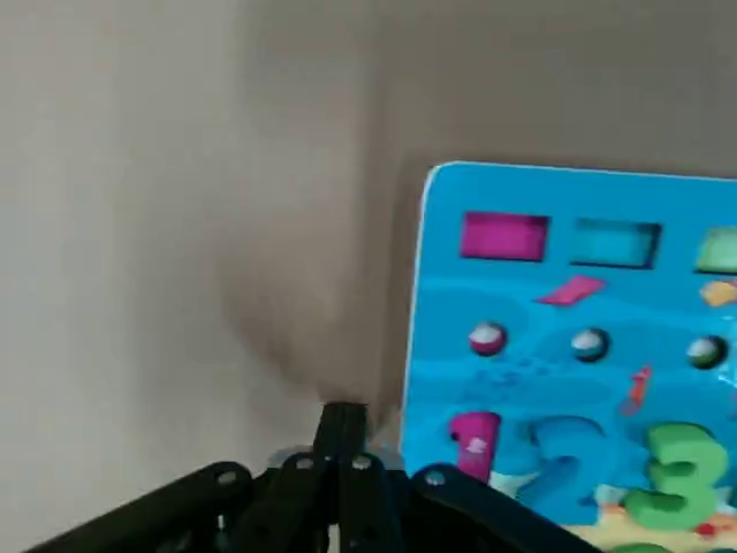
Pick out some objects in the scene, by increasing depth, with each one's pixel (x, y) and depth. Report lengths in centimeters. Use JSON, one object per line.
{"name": "blue puzzle board", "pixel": [591, 312], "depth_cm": 13.8}
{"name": "blue number two", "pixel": [578, 457], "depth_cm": 14.8}
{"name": "green number three", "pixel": [685, 467], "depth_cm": 15.0}
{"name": "magenta number one", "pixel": [476, 434], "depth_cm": 15.4}

